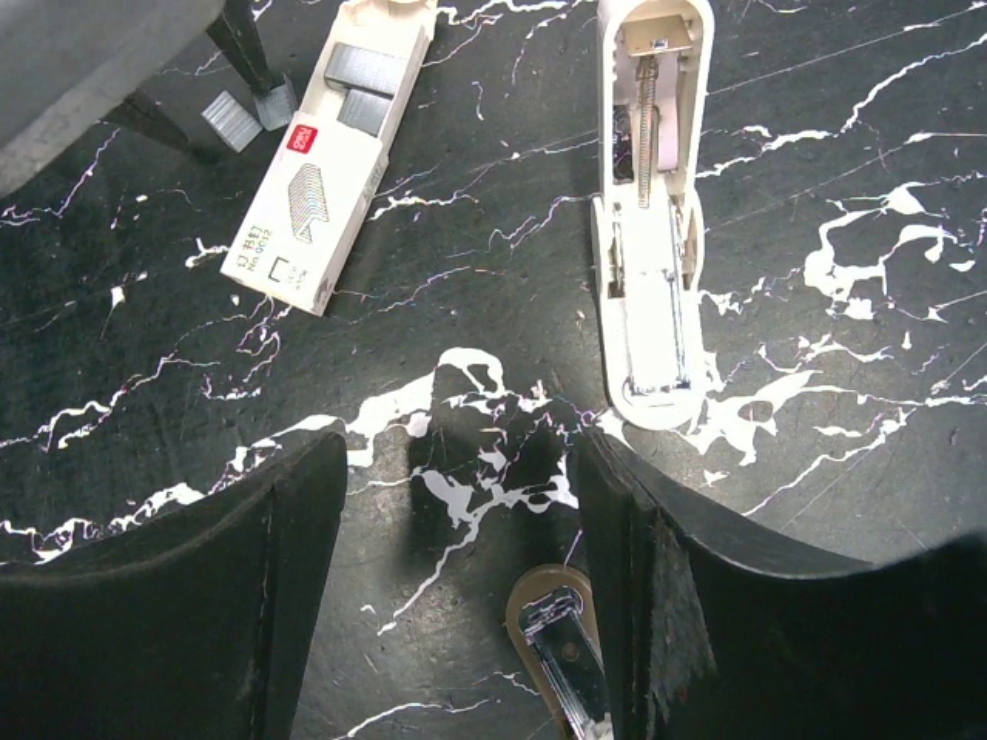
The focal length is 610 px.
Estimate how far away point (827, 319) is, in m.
0.174
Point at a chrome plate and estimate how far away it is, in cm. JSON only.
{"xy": [555, 655], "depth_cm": 16.4}
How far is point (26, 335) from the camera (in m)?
0.206
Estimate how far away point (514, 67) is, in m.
0.191
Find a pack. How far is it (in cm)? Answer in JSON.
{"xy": [321, 154], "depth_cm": 17.6}
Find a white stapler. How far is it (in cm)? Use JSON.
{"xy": [656, 232], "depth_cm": 16.2}
